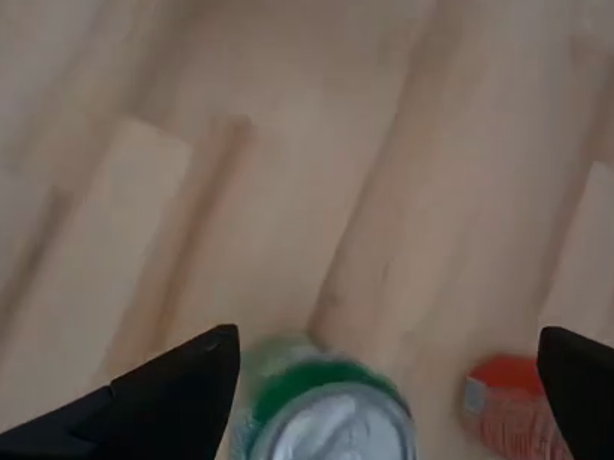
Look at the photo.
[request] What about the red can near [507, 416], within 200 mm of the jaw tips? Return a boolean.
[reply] True
